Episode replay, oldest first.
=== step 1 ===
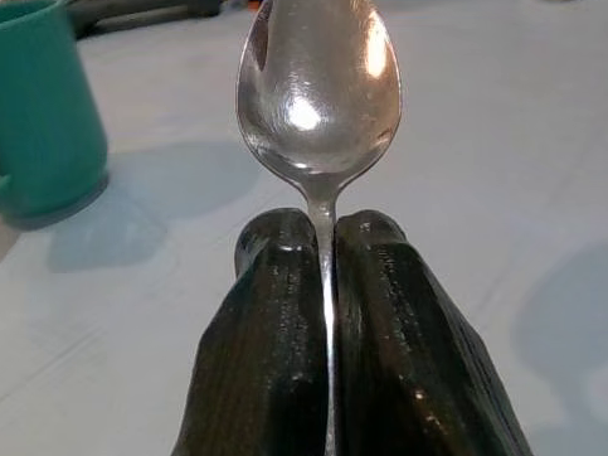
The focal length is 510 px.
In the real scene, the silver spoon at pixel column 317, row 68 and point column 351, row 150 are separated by 21 millimeters, point to point.
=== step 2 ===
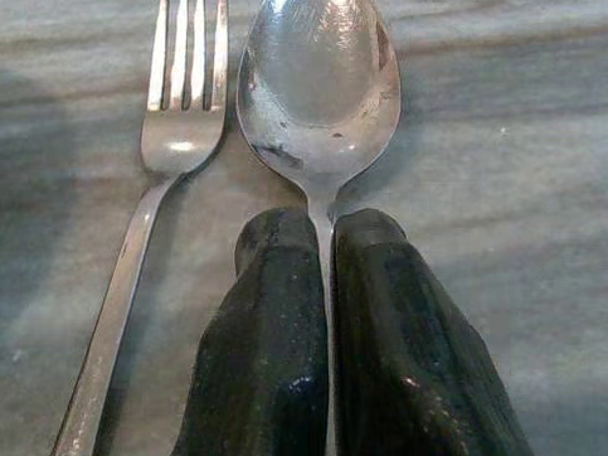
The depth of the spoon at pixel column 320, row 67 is 130 millimeters.
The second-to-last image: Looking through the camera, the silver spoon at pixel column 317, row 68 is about 118 millimeters away.
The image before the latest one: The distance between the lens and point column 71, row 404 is 159 millimeters.
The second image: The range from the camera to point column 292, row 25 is 131 millimeters.
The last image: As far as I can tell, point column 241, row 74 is 133 millimeters from the camera.
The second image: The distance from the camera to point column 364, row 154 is 126 millimeters.
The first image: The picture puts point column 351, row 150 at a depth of 117 millimeters.
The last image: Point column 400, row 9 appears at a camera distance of 167 millimeters.
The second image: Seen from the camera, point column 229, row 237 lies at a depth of 109 millimeters.
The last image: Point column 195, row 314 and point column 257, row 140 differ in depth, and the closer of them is point column 195, row 314.
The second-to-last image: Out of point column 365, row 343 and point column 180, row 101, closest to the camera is point column 365, row 343.
